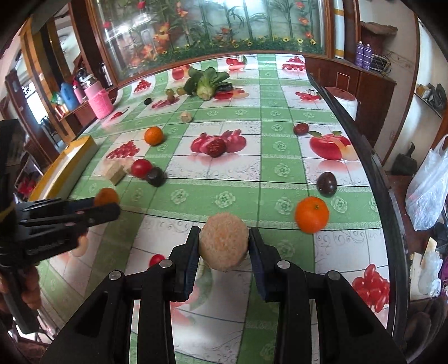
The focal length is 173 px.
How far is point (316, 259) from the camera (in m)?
0.13
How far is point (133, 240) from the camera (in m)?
0.18
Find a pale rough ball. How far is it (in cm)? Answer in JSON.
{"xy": [224, 245], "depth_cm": 10.3}
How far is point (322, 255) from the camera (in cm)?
13.6
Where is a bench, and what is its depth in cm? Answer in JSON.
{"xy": [252, 174], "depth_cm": 21.3}
